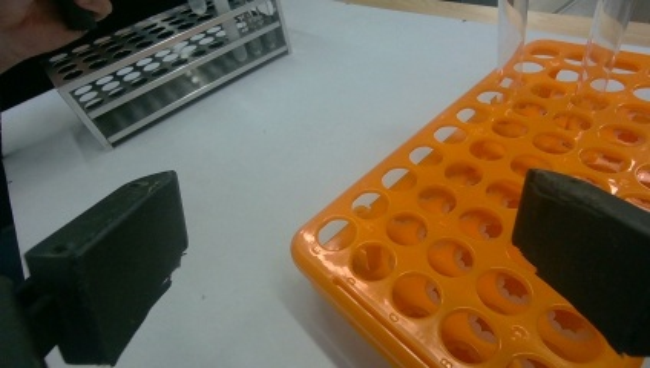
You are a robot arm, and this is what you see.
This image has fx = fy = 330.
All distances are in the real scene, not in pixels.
- Please give distance of pixel (154, 101) from pixel (241, 19).
- It's about 137 mm.
- How far is pixel (241, 19) from where the picture was taken?
- Around 384 mm.
- Figure out whether pixel (426, 198) or pixel (154, 101) is nearer the camera.
- Pixel (426, 198), by the look of it.
- Does the camera see pixel (265, 106) from a shorter distance than pixel (521, 128)? (Y/N)
- N
- How far back from the lens is pixel (359, 72)?
- Maybe 359 mm.
